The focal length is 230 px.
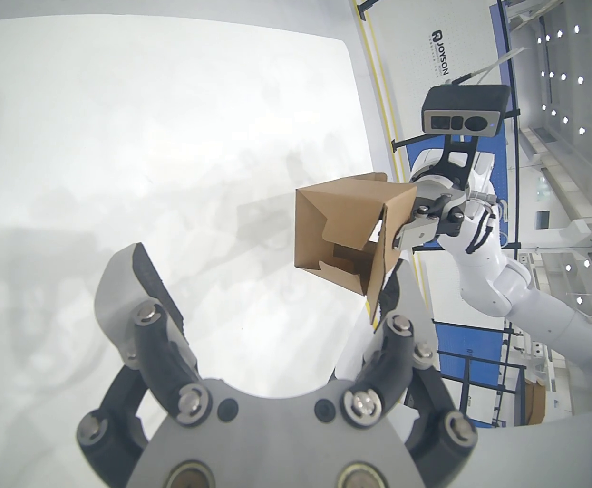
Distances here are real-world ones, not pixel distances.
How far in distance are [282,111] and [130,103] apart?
0.722 feet

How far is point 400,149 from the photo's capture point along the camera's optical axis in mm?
2766

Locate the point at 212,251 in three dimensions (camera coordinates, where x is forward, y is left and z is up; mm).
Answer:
(246, 92, -8)

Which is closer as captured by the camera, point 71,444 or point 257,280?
point 71,444

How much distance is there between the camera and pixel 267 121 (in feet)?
1.049

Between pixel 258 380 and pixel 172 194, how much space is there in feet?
0.851

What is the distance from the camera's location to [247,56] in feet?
0.951

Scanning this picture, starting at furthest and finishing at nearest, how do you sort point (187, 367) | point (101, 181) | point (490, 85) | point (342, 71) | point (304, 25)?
point (304, 25)
point (342, 71)
point (490, 85)
point (101, 181)
point (187, 367)

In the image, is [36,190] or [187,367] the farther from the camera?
[36,190]

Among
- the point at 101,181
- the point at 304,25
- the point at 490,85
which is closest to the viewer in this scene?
the point at 101,181

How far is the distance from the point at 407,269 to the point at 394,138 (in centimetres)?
304.4

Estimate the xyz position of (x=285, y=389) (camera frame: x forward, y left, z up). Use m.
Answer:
(0.344, 0.016, -0.227)

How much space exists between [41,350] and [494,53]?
307.1cm

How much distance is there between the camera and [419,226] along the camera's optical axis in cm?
20.6

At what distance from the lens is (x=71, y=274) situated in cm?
14.7

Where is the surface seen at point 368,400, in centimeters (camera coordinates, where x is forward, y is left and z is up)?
(5.6, -1.8, -3.9)

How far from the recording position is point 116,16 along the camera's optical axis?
16.9cm

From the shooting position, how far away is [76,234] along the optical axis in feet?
0.494

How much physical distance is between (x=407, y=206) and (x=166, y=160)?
22.5cm

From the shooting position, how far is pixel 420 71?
225.2 centimetres

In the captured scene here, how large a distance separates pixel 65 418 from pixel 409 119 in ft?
10.273

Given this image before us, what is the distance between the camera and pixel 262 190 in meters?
0.310
